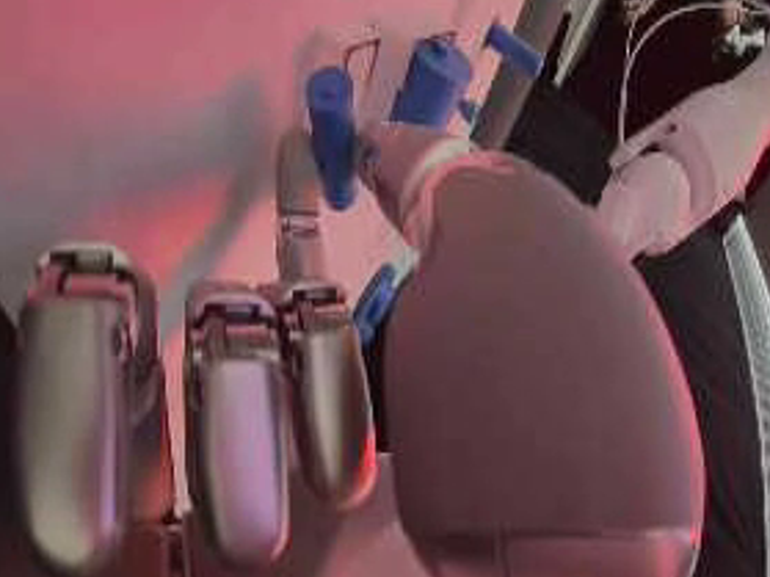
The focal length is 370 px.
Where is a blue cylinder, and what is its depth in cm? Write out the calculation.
Location: (437, 78)
Edges: (407, 75), (461, 96)
Size in the image = √((461 − 407)² + (96 − 75)²) = 58 px
Real size ≈ 2.4 cm
Depth = focal length × real size ÷ size in the image = 370 × 2.4 ÷ 58 = 15.3 cm
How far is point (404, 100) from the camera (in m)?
0.151
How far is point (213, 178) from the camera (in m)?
0.113
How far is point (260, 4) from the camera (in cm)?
9.3
